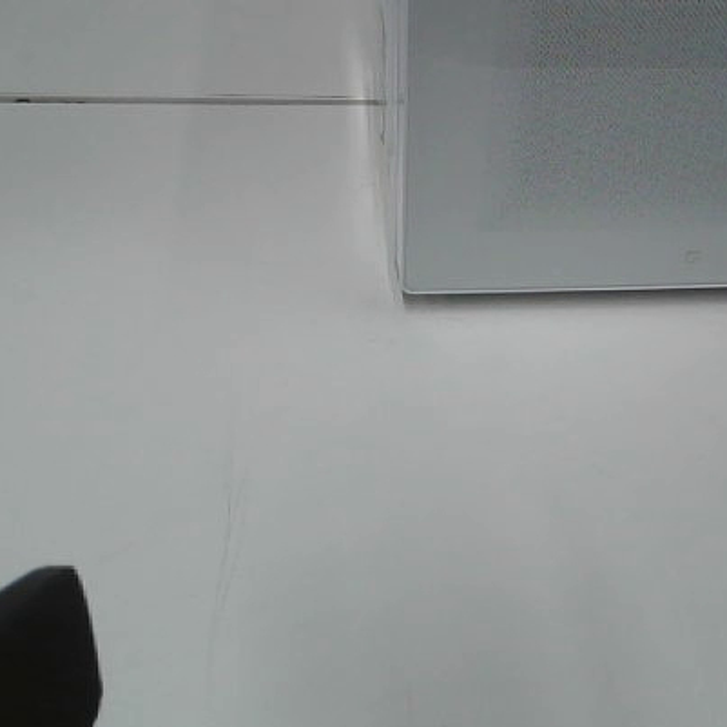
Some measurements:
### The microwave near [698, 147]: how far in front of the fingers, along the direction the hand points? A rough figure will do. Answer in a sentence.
Along the tool axis, the microwave near [698, 147] sits beyond the tool tip by 40 centimetres.

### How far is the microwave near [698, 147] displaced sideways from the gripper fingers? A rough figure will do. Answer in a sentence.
The off-center distance of the microwave near [698, 147] from the gripper centerline is 14 centimetres to the right.

